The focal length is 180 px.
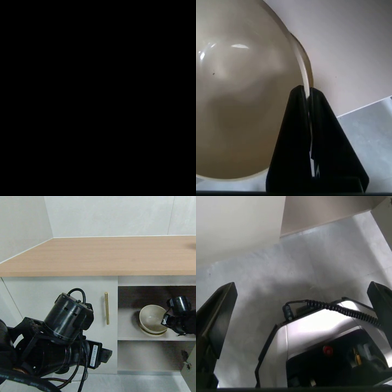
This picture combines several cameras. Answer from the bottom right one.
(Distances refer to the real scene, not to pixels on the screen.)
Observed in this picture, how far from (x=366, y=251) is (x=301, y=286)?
321 mm

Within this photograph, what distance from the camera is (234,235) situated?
0.418 metres

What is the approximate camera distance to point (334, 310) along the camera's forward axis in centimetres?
50.4

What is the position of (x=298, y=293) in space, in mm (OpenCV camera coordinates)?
(18, -3, 736)

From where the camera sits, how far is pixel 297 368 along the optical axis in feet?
1.705

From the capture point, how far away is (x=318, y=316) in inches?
19.83

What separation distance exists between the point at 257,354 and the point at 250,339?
0.230 feet

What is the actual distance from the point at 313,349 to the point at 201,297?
467 millimetres

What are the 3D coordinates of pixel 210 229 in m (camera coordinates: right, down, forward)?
(-0.162, -0.126, 0.339)

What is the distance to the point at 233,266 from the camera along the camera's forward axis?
2.268 feet

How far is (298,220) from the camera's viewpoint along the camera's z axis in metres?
0.609

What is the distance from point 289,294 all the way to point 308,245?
0.215 metres

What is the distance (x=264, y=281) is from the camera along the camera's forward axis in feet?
2.336

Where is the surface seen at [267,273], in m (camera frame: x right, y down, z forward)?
(-0.107, -0.084, 0.713)

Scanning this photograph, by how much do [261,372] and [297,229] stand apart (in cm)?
47.1

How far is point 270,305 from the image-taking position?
2.361 feet

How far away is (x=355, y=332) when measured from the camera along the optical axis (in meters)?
0.528

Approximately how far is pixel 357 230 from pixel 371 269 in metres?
0.178

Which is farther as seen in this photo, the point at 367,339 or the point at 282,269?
the point at 282,269

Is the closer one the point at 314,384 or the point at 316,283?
the point at 314,384
